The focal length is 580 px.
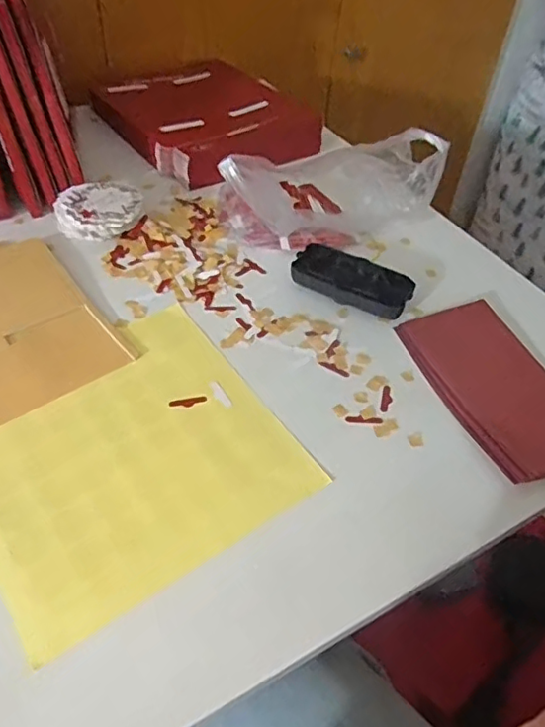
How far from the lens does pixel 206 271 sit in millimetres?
555

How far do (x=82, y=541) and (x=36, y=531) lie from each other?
0.030 meters

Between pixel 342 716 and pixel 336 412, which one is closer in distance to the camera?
pixel 342 716

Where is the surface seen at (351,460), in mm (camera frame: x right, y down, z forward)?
(58, 71, 423)

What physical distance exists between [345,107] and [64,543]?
932 millimetres

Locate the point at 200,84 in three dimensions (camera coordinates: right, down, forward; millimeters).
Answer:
(-99, -384, 789)

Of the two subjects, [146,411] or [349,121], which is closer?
[146,411]

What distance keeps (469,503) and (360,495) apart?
7.5cm

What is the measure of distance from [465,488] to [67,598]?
10.73 inches

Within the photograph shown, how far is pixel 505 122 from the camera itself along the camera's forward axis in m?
1.325

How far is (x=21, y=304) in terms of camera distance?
0.500 metres

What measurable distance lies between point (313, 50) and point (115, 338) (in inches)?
28.12

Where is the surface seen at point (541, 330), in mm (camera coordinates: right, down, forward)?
(251, -30, 538)

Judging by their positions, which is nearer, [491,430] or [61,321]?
[491,430]

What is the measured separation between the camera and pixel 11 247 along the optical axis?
546mm

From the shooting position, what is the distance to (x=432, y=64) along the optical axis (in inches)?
47.41

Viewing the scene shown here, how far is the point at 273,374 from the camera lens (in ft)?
1.565

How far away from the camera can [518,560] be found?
0.652 m

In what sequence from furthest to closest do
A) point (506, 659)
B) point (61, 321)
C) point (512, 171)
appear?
point (512, 171) → point (506, 659) → point (61, 321)

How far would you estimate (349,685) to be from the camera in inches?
15.70

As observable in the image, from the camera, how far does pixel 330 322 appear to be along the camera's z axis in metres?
0.522

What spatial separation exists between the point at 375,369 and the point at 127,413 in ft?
0.683

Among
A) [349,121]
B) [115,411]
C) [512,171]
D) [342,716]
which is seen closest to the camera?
[342,716]
